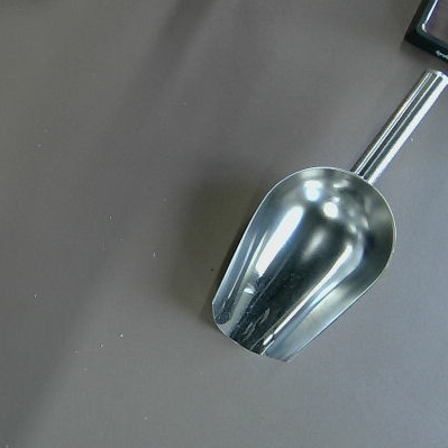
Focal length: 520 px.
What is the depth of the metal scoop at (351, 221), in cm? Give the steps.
Actual size: about 8.6 cm
Opposite edges: (301, 171), (388, 258)
Size in pixels = sqrt((388 - 301)^2 + (258 - 171)^2) = 123 px
Depth = focal length * actual size / size in pixels = 520 * 8.6 / 123 = 36.4 cm
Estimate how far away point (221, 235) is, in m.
0.398
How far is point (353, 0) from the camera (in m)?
0.428
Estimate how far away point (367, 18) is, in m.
0.427
